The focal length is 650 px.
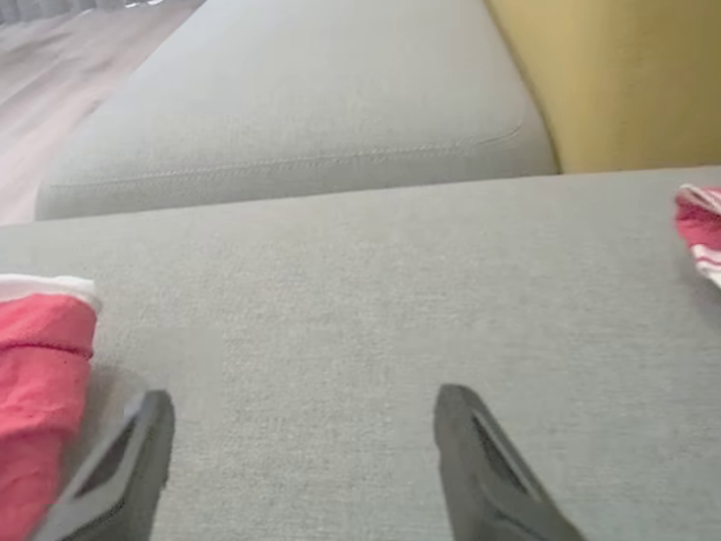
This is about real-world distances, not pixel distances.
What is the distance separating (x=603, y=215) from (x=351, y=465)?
0.794 feet

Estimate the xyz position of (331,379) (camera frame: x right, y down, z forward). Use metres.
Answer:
(-0.013, 0.050, 0.296)

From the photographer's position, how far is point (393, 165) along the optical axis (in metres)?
0.652

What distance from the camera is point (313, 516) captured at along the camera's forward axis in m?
0.236

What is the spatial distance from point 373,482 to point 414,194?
263mm

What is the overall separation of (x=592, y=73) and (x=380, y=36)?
1.188ft

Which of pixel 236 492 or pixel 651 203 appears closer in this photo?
pixel 236 492

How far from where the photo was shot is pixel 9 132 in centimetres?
201.4

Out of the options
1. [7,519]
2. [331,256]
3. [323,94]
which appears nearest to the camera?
[7,519]

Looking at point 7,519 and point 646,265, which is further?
point 646,265

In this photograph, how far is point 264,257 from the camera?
0.401 metres

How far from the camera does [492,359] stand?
0.299 metres

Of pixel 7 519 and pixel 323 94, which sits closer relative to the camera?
pixel 7 519

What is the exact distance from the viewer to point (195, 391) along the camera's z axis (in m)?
0.298

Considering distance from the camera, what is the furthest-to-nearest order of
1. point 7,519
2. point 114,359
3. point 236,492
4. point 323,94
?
1. point 323,94
2. point 114,359
3. point 236,492
4. point 7,519

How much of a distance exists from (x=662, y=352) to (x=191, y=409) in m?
0.211

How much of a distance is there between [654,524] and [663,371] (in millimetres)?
80

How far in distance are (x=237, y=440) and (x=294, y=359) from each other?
5.4 centimetres

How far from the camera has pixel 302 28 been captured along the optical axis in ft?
3.189

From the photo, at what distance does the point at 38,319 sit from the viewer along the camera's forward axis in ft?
0.908

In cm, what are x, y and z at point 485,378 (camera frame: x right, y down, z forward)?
(5.5, 4.8, 28.9)

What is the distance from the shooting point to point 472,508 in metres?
0.085

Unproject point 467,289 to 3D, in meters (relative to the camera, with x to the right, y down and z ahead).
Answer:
(0.055, 0.011, 0.349)
